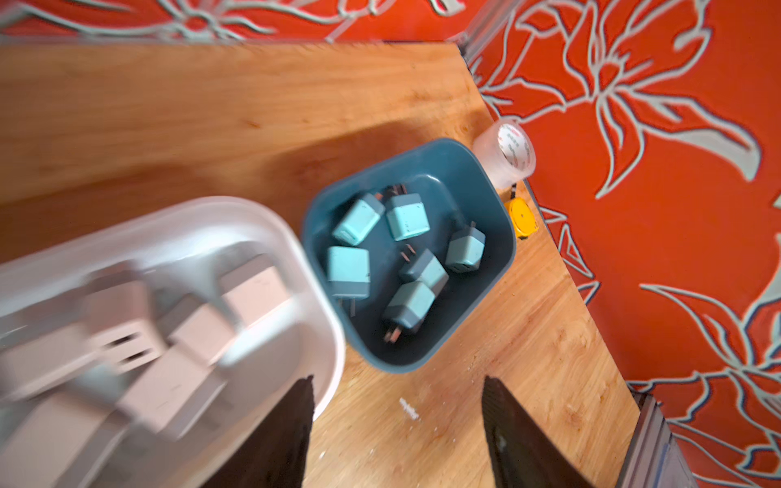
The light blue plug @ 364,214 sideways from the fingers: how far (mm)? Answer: 29 millimetres left
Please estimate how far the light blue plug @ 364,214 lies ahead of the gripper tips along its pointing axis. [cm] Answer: ~18.7 centimetres
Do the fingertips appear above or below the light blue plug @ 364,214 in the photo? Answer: below
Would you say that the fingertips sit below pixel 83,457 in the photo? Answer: no
